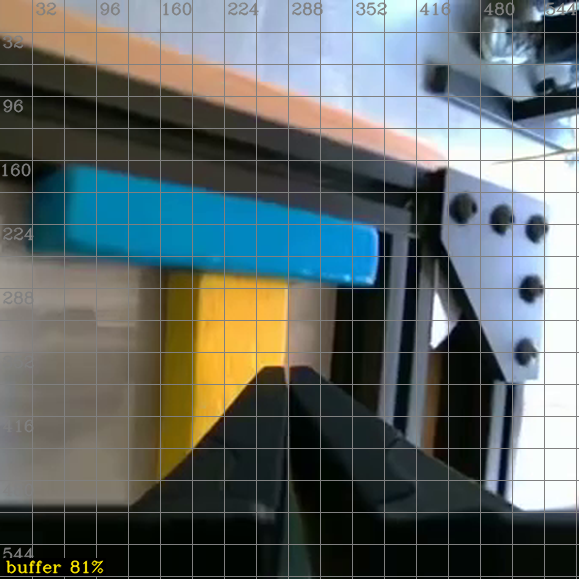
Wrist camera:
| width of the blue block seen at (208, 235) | 0.017m |
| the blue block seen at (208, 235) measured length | 0.085m |
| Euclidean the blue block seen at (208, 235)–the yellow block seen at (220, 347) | 0.027m |
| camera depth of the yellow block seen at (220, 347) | 0.129m |
